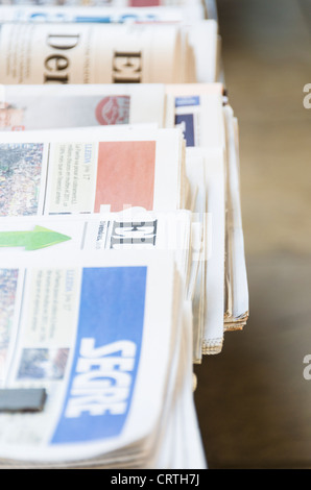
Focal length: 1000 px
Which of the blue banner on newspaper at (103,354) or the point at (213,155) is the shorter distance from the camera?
blue banner on newspaper at (103,354)
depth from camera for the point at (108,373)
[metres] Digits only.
1.06
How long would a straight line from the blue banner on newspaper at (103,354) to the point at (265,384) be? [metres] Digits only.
0.57
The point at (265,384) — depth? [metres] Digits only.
1.58
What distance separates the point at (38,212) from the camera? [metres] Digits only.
1.32
